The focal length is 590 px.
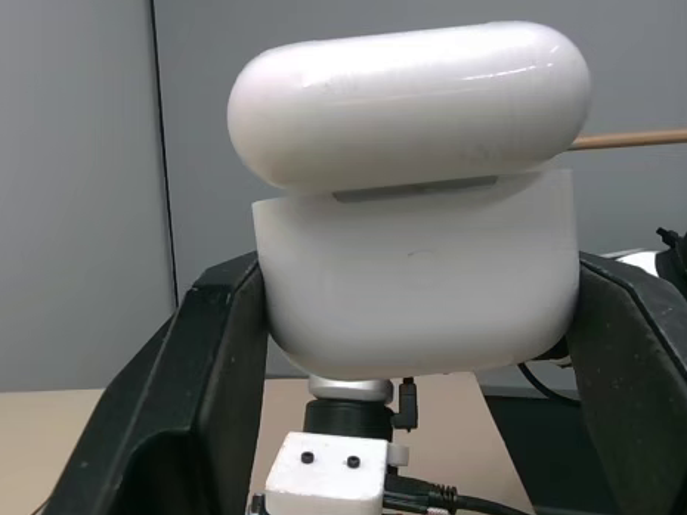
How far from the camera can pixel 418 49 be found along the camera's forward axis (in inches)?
2.97

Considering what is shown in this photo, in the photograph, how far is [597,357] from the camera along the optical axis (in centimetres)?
8.4

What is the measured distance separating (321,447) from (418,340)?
20.3 centimetres

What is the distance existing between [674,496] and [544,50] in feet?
0.18

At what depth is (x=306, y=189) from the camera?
83 millimetres

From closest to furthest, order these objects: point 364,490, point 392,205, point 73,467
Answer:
1. point 73,467
2. point 392,205
3. point 364,490

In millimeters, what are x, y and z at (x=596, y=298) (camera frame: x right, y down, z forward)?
(38, 6, 86)

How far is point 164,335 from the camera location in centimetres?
7.4

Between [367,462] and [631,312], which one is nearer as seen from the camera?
[631,312]

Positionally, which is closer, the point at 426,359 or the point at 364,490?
the point at 426,359

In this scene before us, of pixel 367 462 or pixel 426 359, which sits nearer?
pixel 426 359

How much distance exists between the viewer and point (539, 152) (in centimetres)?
7.8

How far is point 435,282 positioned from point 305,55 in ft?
0.12

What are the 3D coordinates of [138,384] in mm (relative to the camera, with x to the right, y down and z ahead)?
(-23, 14, 66)

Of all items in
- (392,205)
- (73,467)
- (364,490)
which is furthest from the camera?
(364,490)

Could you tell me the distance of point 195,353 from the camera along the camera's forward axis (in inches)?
2.73

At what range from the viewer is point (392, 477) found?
0.27 metres

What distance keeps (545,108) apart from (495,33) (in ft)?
0.04

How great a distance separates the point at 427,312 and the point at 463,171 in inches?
0.87

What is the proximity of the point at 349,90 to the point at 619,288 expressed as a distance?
0.05 meters

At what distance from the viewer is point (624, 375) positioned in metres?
0.07

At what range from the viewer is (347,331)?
0.09 m

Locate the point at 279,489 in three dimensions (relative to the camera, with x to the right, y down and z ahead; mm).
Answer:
(-27, 101, 256)
